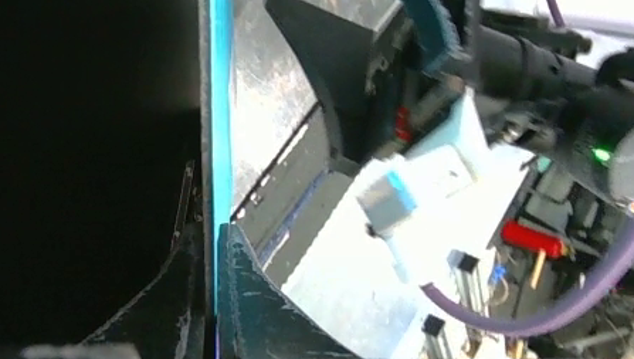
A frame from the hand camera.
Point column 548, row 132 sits 34.4 cm from the camera.
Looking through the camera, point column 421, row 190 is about 28.9 cm away.
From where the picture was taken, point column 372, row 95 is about 38.5 cm away.
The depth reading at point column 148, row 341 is 7.7 cm.
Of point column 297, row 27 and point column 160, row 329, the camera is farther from point column 297, row 27.
